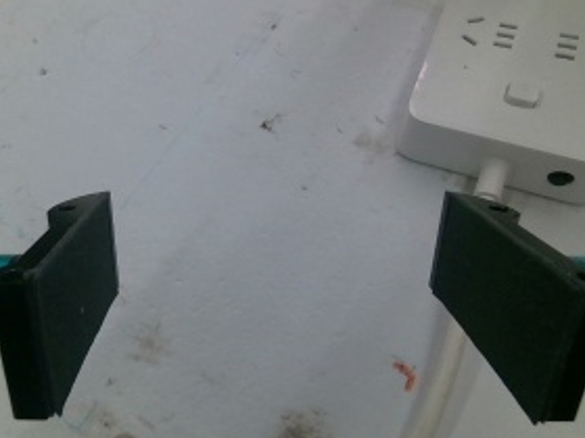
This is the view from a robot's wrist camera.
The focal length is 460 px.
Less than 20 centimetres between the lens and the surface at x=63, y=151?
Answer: No
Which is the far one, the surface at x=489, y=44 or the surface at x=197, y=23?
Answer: surface at x=197, y=23
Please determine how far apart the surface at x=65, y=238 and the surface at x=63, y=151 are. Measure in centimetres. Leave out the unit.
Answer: 19.1
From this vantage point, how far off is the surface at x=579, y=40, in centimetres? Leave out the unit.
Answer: 21.8
